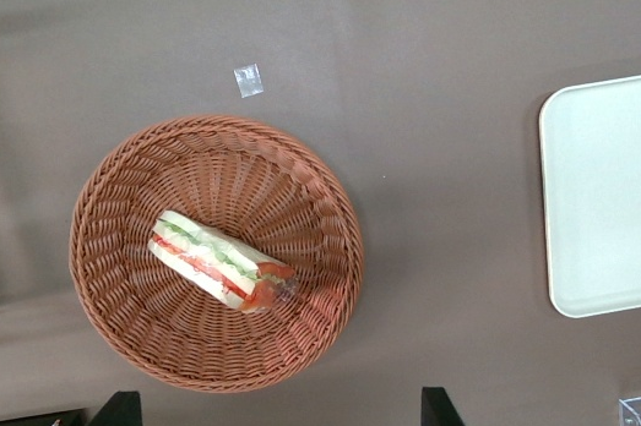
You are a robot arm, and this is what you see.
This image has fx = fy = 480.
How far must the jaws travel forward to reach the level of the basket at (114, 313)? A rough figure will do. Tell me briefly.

33 centimetres forward.

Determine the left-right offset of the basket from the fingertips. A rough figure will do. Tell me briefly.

About 20 centimetres left.

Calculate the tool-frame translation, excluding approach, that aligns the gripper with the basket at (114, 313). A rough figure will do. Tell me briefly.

Go 20 centimetres left and 10 centimetres down.

